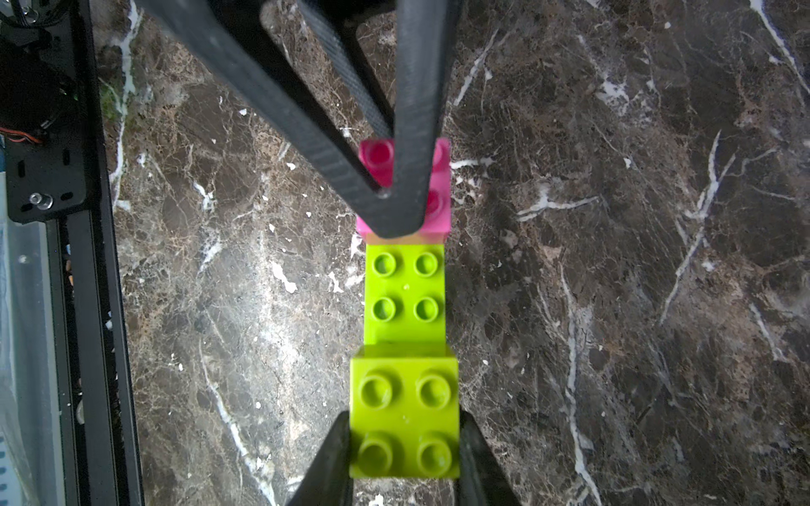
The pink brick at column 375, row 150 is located 9 cm from the end effector's fingertips.
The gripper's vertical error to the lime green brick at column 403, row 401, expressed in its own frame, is 2 cm up.
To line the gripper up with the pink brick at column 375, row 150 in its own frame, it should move 1 cm left and 8 cm up.
